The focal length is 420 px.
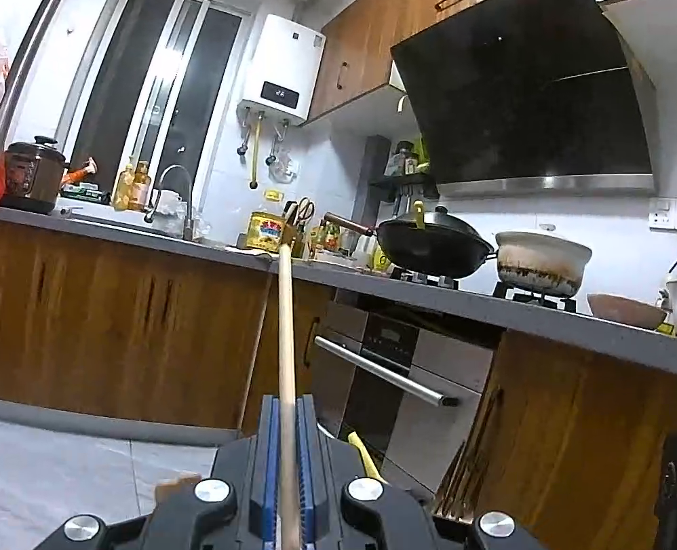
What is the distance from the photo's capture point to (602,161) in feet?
3.191

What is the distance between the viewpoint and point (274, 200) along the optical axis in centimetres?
190.2

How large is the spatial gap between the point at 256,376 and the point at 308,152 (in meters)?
1.178

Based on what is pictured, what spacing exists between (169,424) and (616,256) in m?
1.601

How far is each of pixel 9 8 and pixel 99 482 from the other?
1.648 m

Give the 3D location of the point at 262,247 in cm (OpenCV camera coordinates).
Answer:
(-33.2, -12.1, 180.5)

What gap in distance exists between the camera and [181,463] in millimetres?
1302

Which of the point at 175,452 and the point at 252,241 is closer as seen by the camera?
the point at 175,452

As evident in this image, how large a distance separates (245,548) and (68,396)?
1522 millimetres

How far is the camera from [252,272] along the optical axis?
1.517 metres

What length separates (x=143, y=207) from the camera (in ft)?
5.798

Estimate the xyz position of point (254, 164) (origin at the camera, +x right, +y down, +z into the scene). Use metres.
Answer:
(-0.410, -0.558, 2.010)

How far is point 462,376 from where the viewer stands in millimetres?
696

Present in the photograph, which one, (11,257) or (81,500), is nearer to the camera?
(81,500)

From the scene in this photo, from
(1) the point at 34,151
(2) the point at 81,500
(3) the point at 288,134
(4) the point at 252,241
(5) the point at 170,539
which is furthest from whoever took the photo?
(3) the point at 288,134

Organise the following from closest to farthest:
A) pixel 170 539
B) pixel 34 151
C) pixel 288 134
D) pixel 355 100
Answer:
pixel 170 539 < pixel 34 151 < pixel 355 100 < pixel 288 134

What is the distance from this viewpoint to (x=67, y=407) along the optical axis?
1.204 metres

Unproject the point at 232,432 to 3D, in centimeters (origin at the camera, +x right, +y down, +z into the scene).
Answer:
(-41.1, 62.1, 152.7)

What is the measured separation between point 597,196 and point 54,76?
213.2cm

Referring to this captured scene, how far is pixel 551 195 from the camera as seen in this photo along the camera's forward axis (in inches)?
47.42

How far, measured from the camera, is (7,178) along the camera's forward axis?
3.625 ft

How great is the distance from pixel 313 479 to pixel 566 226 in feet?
4.254

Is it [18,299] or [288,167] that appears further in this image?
[288,167]
